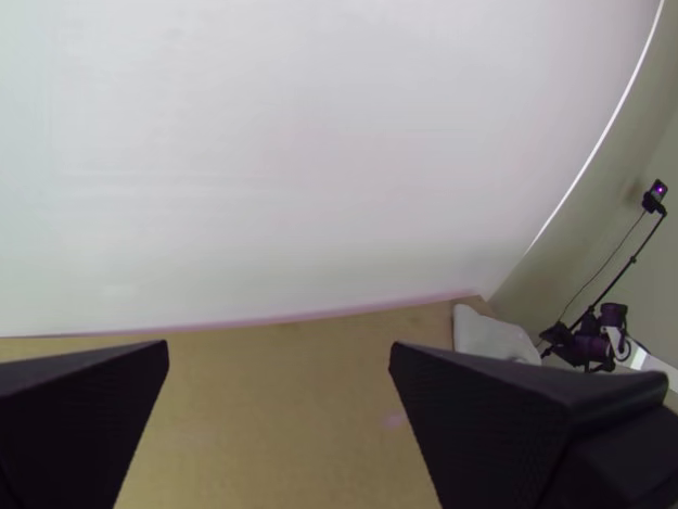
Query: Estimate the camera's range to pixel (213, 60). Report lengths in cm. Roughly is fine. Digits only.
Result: 33
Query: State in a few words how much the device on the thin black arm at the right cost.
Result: Can't tell from the photo.
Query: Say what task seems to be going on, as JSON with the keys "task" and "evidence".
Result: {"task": "unclear", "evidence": "the dark gripper jaws are open over a bare tan surface, with nothing held between them"}
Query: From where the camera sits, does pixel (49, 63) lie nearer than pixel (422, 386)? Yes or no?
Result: No
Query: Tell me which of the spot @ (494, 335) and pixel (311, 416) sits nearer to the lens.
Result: pixel (311, 416)
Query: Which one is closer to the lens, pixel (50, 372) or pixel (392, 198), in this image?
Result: pixel (50, 372)
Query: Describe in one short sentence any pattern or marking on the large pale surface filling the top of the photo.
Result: It looks mostly plain, with no bold pattern, just soft shading and a few faint streaks.
